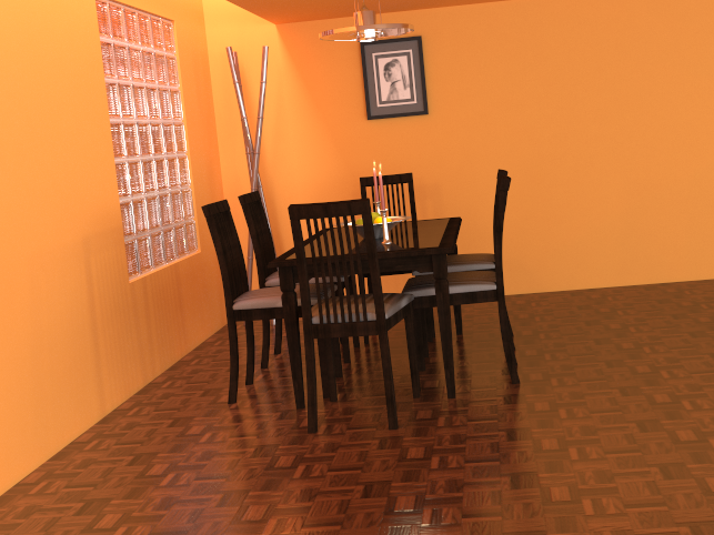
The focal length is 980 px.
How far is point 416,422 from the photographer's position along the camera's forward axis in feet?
11.3

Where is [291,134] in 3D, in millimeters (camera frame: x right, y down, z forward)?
(-388, -790, 5856)

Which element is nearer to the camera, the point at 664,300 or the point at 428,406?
the point at 428,406

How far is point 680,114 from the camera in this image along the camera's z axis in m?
5.55

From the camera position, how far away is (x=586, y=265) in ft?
18.8

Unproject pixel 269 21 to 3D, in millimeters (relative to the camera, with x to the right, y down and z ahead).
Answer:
(-515, -1448, 5779)

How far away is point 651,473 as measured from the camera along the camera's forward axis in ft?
8.96

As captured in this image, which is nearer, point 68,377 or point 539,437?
point 539,437

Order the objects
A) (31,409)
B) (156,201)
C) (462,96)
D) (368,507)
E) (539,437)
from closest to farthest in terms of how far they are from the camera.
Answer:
(368,507) → (539,437) → (31,409) → (156,201) → (462,96)

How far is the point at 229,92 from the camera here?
587 centimetres

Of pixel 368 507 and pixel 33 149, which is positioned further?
pixel 33 149

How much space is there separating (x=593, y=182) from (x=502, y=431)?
2775mm

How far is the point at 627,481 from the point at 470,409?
92cm

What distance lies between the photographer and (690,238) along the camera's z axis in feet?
18.5

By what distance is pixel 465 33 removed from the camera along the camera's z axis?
5.64 meters

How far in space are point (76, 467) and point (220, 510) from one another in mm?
771

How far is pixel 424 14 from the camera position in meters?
5.65

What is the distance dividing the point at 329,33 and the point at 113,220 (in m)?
1.23

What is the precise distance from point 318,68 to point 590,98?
160 cm

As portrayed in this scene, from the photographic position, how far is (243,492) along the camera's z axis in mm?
2948

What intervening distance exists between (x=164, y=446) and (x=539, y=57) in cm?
329

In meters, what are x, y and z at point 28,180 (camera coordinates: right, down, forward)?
(-1.14, -0.31, 3.49)

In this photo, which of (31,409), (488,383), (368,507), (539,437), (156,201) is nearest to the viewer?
(368,507)
